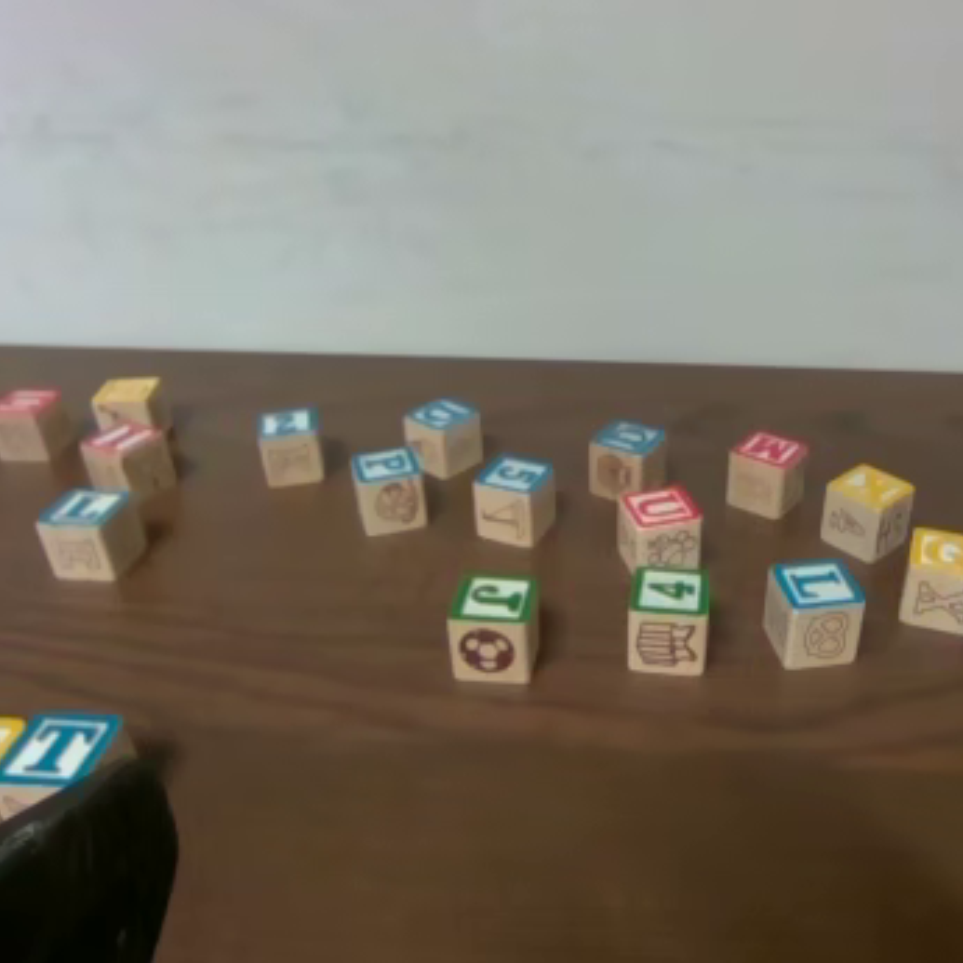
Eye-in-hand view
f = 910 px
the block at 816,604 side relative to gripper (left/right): right
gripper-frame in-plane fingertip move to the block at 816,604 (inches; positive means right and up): [3.0, -4.3]
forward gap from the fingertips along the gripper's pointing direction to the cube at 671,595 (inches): 9.2
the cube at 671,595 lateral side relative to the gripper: right
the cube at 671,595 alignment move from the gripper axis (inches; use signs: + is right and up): [0.9, -4.3]
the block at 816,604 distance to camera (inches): 13.7
